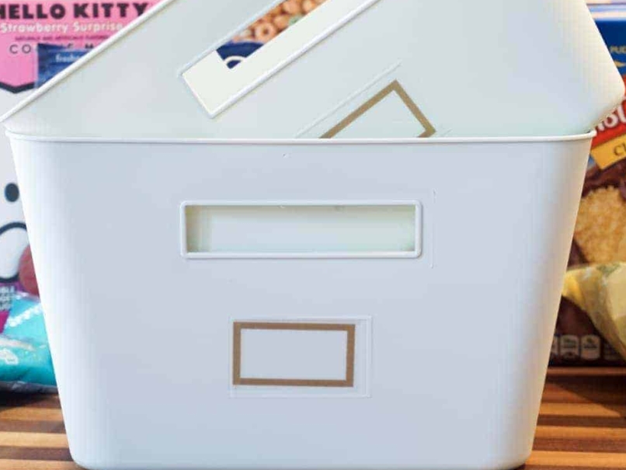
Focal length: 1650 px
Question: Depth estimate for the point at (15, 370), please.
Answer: The camera is 79.2cm from the point at (15, 370).

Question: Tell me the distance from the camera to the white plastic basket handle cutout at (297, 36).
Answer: About 76.4cm from the camera.

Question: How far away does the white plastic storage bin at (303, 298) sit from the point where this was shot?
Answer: I'd estimate 68.5cm.

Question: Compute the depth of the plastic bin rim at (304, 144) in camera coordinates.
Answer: The plastic bin rim at (304, 144) sits about 66.9cm away.

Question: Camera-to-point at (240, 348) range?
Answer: Close to 68.9cm.

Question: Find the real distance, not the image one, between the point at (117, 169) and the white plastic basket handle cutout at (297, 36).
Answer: 13.0cm or so.

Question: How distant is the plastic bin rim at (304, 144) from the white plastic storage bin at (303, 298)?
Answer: That's roughly 6.6cm.

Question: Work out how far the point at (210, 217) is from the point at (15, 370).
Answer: Somewhere around 17.0cm.

